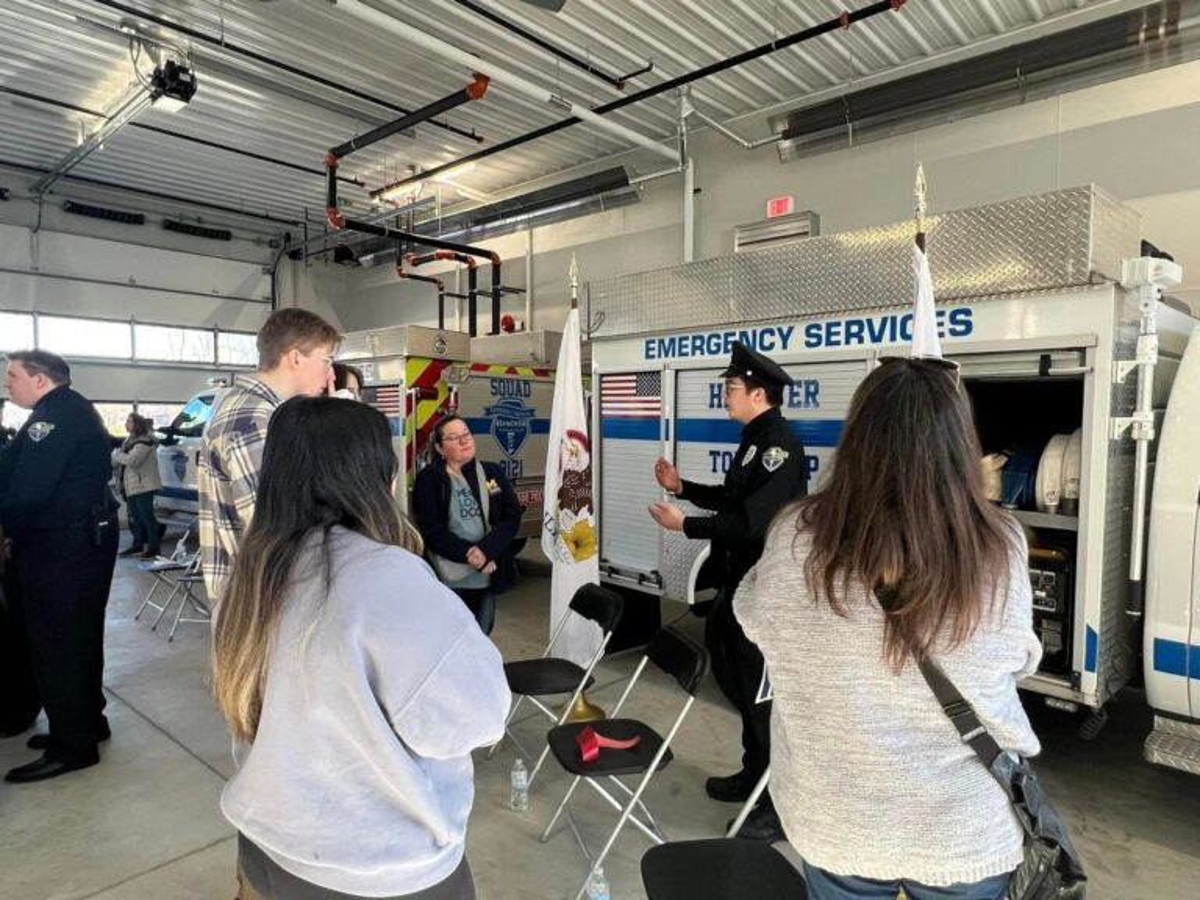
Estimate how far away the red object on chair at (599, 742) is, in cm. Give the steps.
Edge pixels: (580, 756), (640, 736)
Physical size: about 21.7 cm
Size in pixels = sqrt((640 - 580)^2 + (756 - 736)^2) = 63 px
Focal length: about 720 px
Depth = focal length * physical size / size in pixels = 720 * 21.7 / 63 = 248.0 cm
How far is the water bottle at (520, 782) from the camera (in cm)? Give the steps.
Edge pixels: (520, 758), (519, 812)
Physical size: about 22.5 cm
Size in pixels = sqrt((520 - 519)^2 + (812 - 758)^2) = 54 px
Depth = focal length * physical size / size in pixels = 720 * 22.5 / 54 = 300.0 cm
